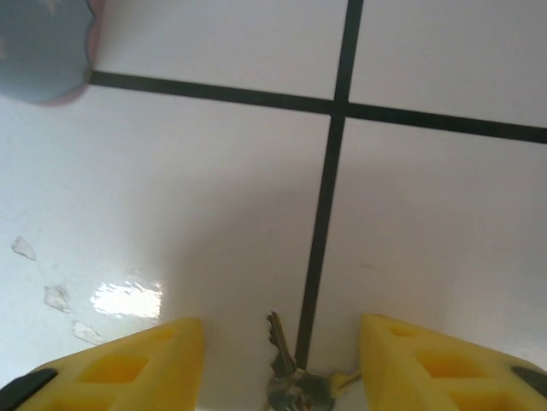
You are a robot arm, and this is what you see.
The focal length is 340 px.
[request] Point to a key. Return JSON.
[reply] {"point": [287, 372]}
